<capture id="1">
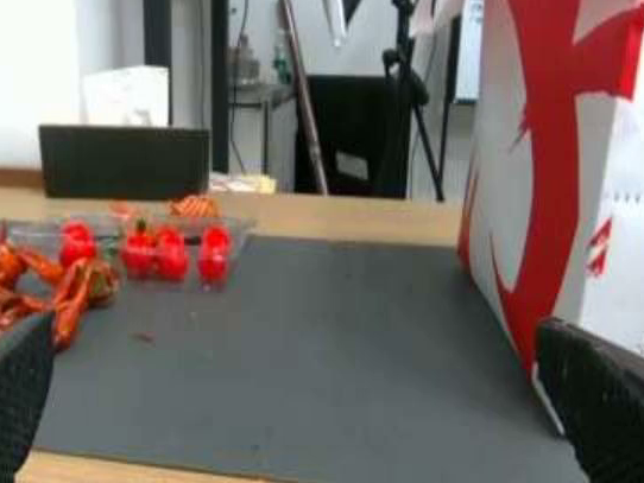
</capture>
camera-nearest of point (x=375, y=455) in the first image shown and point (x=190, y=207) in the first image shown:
point (x=375, y=455) in the first image shown
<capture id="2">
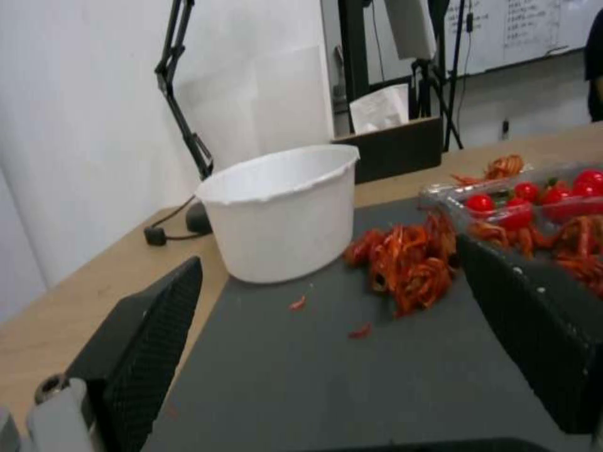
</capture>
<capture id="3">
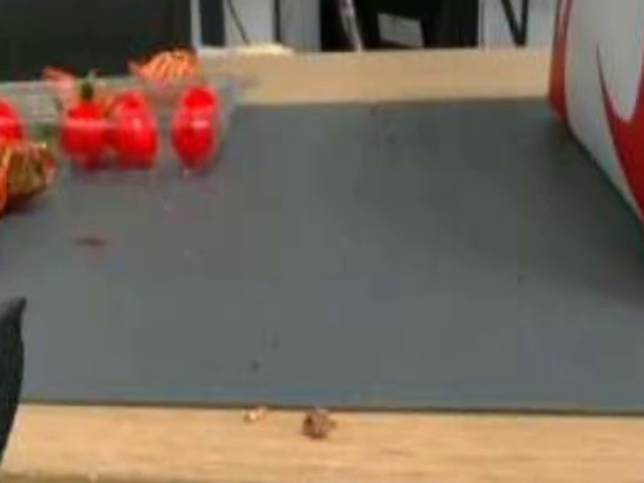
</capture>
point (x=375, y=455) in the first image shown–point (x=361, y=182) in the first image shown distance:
2.597 metres
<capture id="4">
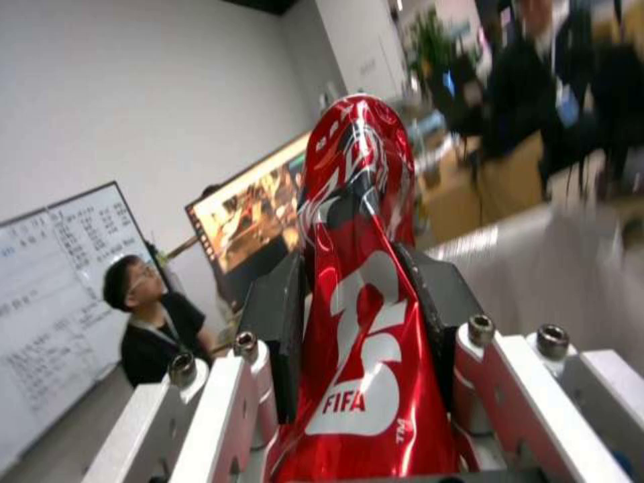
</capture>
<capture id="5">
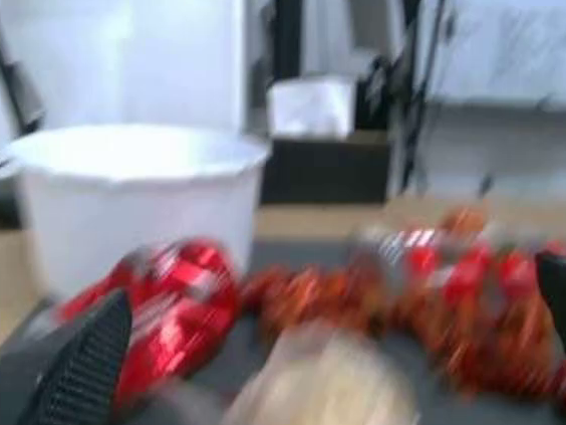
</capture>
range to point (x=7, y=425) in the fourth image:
1.671 metres
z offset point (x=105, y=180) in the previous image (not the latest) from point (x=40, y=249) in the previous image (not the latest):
0.482 metres
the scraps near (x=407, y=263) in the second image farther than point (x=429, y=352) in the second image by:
0.057 metres
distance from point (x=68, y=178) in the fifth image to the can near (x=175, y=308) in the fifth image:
0.131 metres
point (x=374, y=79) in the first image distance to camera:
2.796 metres
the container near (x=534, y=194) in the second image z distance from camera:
0.374 metres
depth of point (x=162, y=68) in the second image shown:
0.672 metres
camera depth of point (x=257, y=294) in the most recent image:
0.387 metres
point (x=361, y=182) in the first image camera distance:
2.879 metres
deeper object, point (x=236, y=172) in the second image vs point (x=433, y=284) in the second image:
point (x=236, y=172) in the second image
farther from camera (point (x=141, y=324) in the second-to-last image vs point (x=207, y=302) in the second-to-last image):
point (x=207, y=302) in the second-to-last image
